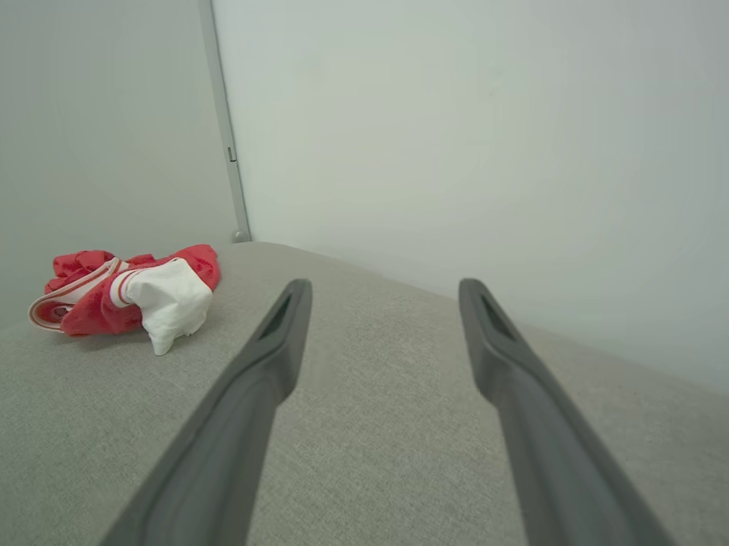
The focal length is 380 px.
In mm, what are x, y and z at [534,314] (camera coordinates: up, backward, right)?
(-68, -597, 282)

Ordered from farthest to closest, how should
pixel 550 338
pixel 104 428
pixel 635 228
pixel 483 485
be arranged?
pixel 635 228
pixel 550 338
pixel 104 428
pixel 483 485

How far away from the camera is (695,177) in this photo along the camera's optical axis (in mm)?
411

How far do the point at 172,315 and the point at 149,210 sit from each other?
568mm

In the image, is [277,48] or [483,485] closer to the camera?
[483,485]

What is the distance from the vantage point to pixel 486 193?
1.908ft

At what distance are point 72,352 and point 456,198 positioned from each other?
557mm

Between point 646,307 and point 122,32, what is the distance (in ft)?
3.325

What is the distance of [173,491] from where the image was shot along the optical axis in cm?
5.7

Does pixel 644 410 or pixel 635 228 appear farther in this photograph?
pixel 635 228

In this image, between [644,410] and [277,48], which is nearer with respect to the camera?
[644,410]

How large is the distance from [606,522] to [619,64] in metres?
0.548

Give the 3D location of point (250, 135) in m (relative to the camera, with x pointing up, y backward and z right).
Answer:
(0.334, -0.899, -0.275)

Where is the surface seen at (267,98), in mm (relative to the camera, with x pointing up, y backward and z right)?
(386, -817, -213)

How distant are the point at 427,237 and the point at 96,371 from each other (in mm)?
519

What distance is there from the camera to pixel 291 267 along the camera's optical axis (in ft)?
1.892

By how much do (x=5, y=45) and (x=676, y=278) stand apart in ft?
3.488

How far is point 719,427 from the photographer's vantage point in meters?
0.289

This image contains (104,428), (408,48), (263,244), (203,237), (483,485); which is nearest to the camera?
(483,485)

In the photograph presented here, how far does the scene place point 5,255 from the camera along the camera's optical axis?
2.126ft

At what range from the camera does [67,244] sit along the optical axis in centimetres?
72.1

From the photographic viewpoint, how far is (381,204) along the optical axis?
2.363ft

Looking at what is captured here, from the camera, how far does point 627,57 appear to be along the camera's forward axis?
0.415 meters
